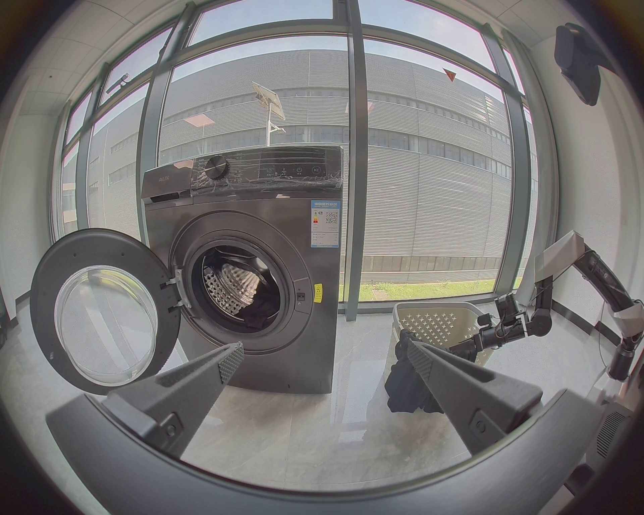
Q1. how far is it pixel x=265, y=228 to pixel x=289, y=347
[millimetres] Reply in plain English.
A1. I get 365 millimeters.

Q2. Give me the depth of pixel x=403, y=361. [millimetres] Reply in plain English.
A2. Estimated at 417 millimeters.

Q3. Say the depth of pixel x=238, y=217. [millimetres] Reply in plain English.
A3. Around 395 millimeters.

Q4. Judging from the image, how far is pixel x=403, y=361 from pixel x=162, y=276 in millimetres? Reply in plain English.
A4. Estimated: 718 millimeters.

